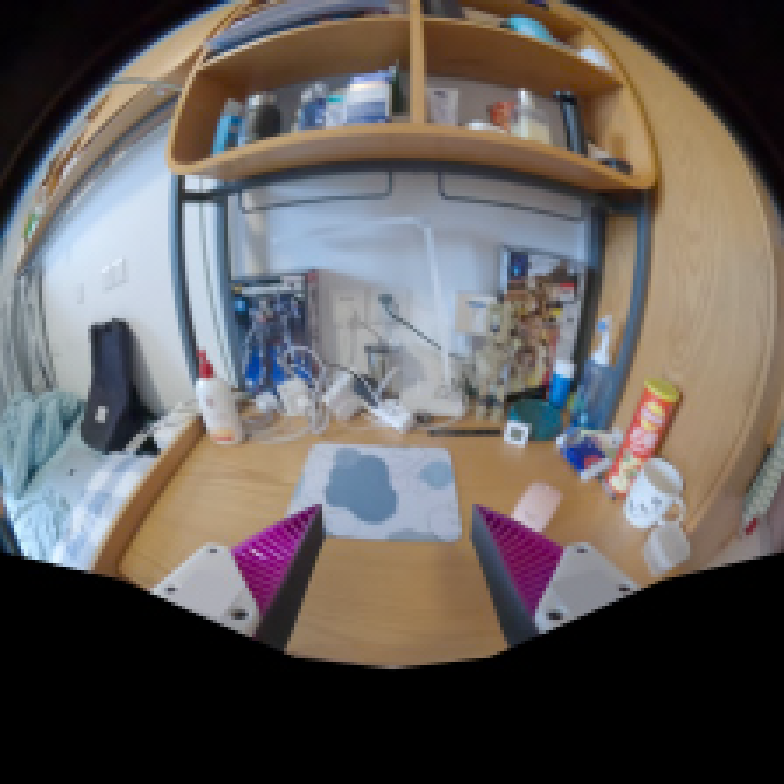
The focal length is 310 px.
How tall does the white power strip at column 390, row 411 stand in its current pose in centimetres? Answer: ~4.6 cm
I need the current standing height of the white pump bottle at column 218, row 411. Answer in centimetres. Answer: ~18.1 cm
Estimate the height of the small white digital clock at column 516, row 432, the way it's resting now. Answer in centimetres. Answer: ~3.7 cm
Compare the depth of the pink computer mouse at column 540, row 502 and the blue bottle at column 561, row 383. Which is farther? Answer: The blue bottle
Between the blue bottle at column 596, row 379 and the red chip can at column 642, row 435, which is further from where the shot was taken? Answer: The blue bottle
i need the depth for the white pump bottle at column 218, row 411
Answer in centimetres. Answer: ~53.2 cm
